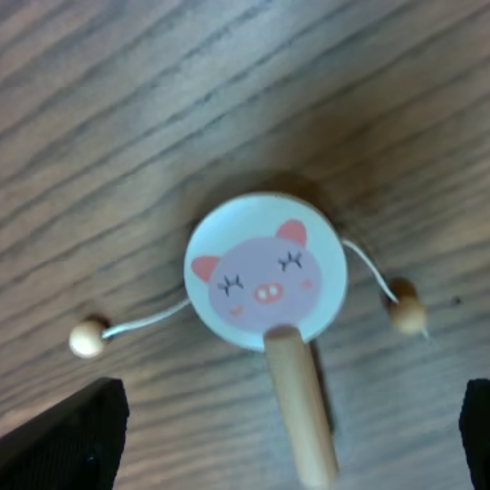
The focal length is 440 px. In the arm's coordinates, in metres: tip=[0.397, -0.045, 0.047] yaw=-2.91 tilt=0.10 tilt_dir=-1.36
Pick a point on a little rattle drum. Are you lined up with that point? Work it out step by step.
Little rattle drum: pixel (266, 274)
Going straight down, the gripper lands at: (287, 308)
Gap right in the image ≈ -0.006 m
Gap up in the image ≈ 0.012 m
Image right, in the arm's axes = (cos(yaw), sin(yaw)) = (cos(-2.91), sin(-2.91)) = (-0.973, -0.230)
Image up, in the arm's axes = (-sin(yaw), cos(yaw)) = (0.230, -0.973)
Move = gap right * image right + gap up * image up = -0.006 * (-0.973, -0.230) + 0.012 * (0.230, -0.973) = (0.009, -0.010) m
Target = tip + move = (0.397, -0.045) + (0.009, -0.010) = (0.406, -0.055) m
Length of the move = sqrt(0.009^2 + (-0.010)^2) = 0.013 m
Lined up (within 0.02 m)? 0.013 < 0.02, so yes
